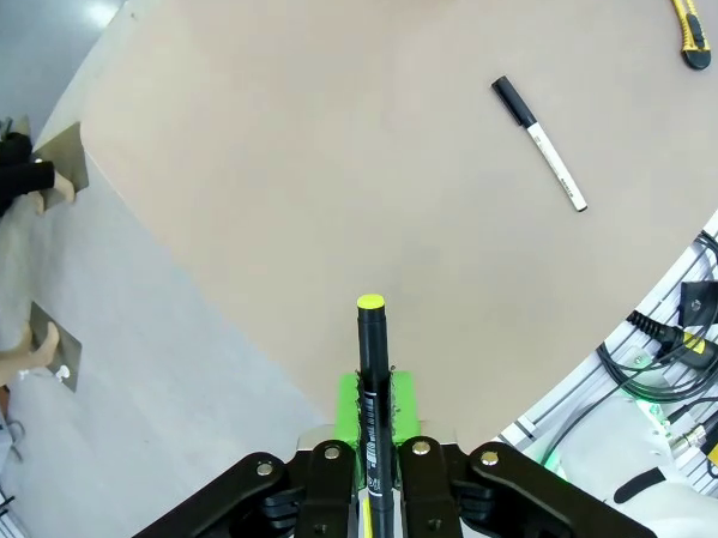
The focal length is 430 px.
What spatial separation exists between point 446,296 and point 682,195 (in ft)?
0.840

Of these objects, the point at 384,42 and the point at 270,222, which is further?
the point at 270,222

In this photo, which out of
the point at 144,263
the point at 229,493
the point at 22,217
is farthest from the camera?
the point at 22,217

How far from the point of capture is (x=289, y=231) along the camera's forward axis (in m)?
0.407

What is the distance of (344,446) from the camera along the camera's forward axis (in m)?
0.106

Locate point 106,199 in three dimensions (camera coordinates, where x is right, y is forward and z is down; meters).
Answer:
(-0.964, 1.445, -0.265)

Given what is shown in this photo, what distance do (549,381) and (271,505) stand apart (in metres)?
0.358

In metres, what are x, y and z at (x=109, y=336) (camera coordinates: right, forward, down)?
(-1.002, 1.531, 0.270)

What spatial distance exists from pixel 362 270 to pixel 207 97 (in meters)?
0.237

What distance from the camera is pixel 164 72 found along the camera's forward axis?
0.407 m

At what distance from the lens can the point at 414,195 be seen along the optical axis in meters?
0.380

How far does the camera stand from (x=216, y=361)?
144.5 centimetres

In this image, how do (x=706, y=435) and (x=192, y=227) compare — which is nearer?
(x=192, y=227)

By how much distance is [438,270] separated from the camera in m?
0.386

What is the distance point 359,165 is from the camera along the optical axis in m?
0.385

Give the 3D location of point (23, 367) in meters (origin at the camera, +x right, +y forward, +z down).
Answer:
(-1.433, 1.422, 0.419)

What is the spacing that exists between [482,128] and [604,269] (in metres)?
0.171

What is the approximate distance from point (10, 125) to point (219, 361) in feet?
5.263

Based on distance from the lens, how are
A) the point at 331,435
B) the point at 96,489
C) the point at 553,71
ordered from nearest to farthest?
the point at 331,435, the point at 553,71, the point at 96,489

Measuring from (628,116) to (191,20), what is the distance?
45.4cm

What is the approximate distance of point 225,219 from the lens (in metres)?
0.418

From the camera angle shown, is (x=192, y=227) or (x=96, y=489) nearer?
(x=192, y=227)

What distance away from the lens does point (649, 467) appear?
13.67 inches
